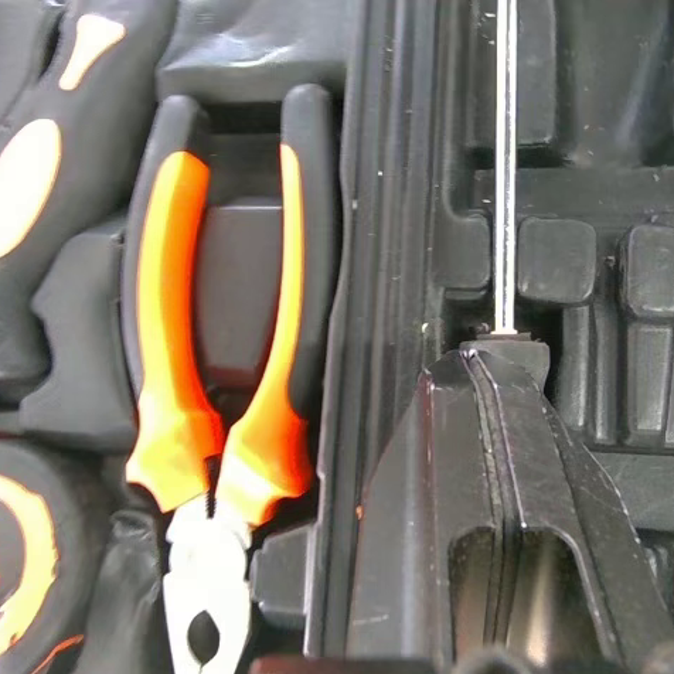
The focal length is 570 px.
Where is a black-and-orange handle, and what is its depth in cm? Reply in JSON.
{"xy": [268, 467], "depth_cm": 11.9}
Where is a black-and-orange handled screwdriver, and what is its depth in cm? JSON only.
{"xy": [63, 170], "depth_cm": 13.6}
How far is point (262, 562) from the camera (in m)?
0.119
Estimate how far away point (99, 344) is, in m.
0.132
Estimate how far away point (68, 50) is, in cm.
14.0
